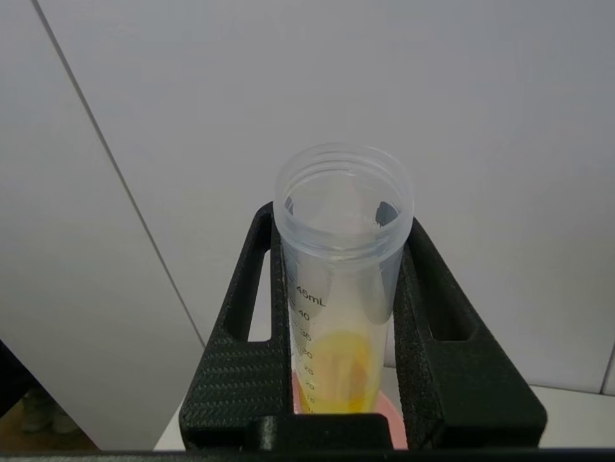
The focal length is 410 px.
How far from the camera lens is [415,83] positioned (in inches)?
9.94

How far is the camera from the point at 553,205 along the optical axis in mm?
274

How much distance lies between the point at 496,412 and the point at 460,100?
0.737 feet

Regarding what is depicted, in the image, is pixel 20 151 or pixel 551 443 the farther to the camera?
pixel 20 151

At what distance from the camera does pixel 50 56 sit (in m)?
0.313

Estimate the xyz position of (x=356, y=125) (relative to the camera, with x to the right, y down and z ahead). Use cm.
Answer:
(3.3, -7.1, 27.9)

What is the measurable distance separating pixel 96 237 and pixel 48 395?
4.066 ft

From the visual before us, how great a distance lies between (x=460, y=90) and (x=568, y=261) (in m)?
0.149

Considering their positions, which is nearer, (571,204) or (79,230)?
(571,204)

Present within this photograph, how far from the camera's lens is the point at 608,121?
0.774ft

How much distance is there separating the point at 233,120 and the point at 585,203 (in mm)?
245

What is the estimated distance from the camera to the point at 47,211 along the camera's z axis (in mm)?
423

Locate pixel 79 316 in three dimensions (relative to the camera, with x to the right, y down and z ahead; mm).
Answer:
(-300, 112, 536)

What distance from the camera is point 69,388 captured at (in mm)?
697

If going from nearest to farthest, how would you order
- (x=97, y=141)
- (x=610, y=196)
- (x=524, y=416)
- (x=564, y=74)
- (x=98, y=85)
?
(x=524, y=416), (x=564, y=74), (x=610, y=196), (x=98, y=85), (x=97, y=141)

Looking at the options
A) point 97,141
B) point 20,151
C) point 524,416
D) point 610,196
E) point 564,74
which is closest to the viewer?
point 524,416

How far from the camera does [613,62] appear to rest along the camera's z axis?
0.718ft

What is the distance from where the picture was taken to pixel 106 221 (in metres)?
0.407

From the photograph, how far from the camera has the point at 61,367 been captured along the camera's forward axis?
0.654 metres

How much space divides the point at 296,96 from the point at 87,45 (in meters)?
0.164

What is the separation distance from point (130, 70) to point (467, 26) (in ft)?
0.764

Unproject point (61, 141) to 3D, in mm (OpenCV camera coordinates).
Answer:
(-218, -79, 360)
